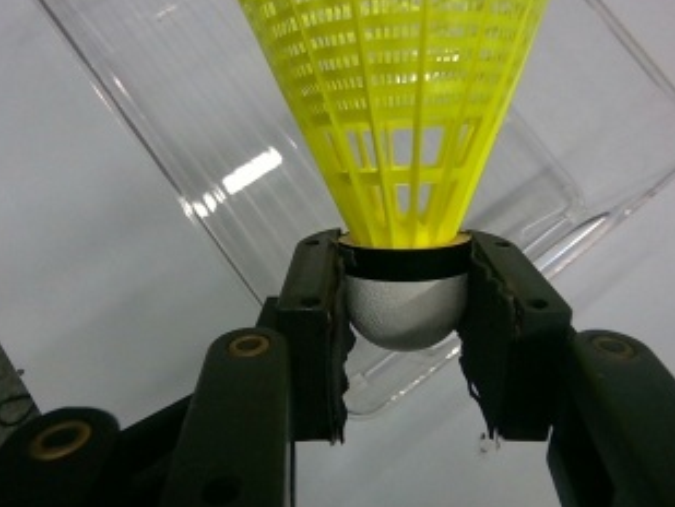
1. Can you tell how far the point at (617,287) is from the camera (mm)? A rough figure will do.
225
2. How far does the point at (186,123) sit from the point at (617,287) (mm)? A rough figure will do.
223
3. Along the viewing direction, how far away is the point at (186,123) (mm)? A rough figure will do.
230
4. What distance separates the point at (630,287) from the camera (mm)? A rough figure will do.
225
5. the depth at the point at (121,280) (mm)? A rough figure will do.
217
